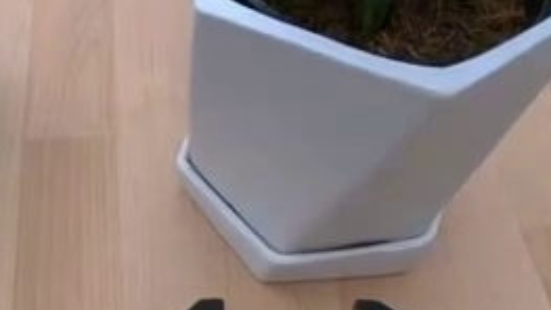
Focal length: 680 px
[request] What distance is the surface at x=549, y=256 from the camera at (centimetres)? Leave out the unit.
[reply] 32.0
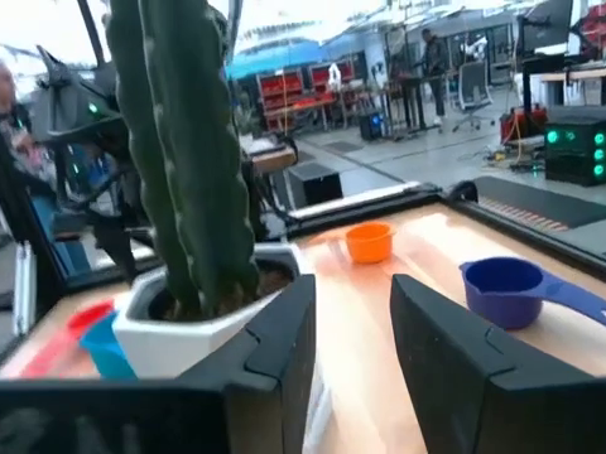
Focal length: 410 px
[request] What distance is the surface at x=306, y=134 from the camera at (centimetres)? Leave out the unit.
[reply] 634.0
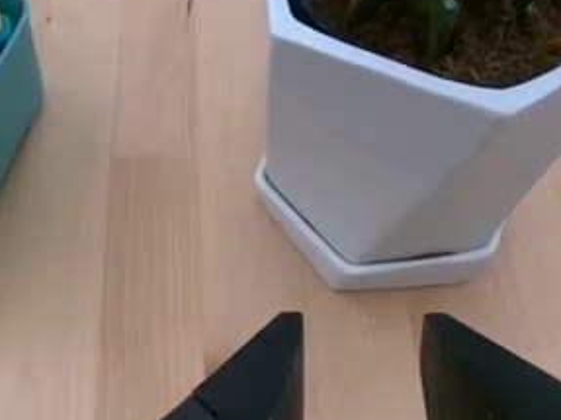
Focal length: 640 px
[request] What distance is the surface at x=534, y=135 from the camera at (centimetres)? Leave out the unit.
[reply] 20.4
